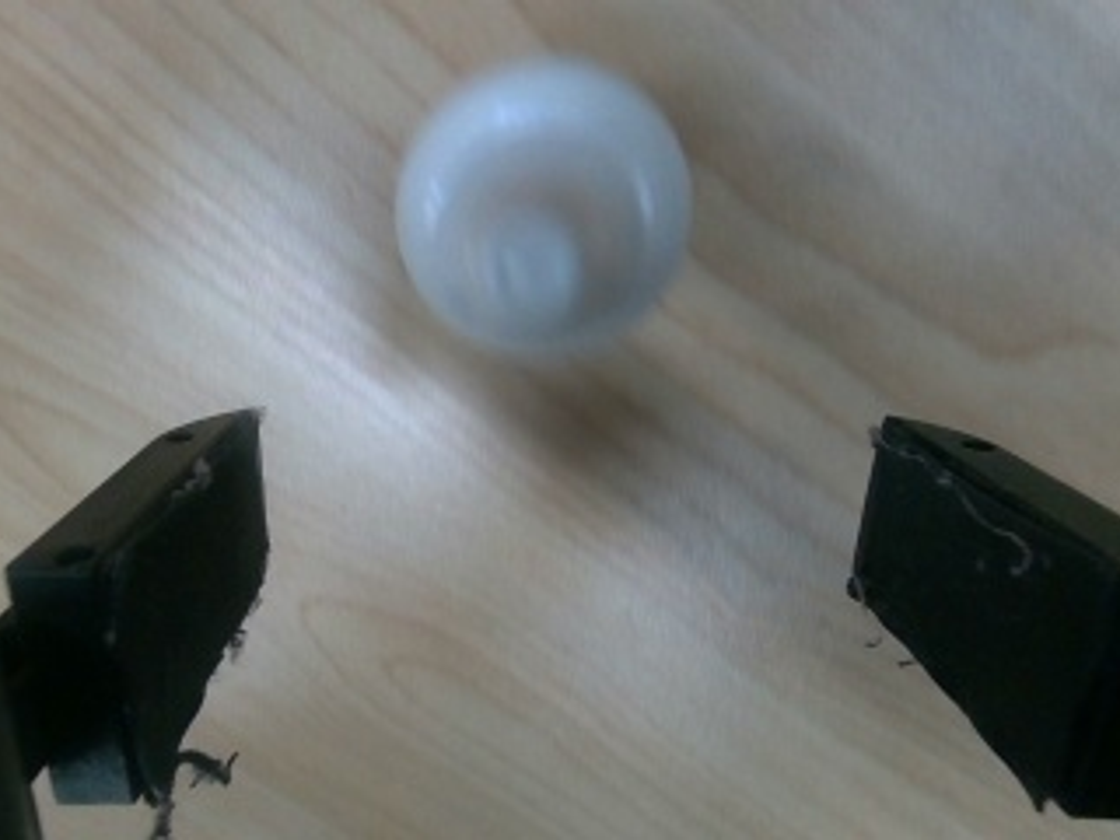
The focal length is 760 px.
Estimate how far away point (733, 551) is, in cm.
14.4
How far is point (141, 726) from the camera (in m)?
0.07
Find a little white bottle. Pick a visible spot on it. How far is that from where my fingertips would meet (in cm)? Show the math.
Where the fingertips would meet: at (545, 463), depth ≈ 11.2 cm
Little white bottle: at (544, 208), depth ≈ 12.5 cm
Ahead = object depth - fingertip depth = 12.5 - 11.2 = 1.3 cm
Right of the fingertips ≈ 0.1 cm
Down from the fingertips ≈ -4.1 cm
Straight-line distance = √(ahead² + right² + down²) = √(1.3² + 0.1² + (-4.1)²) = 4.3 cm
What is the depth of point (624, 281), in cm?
12.8
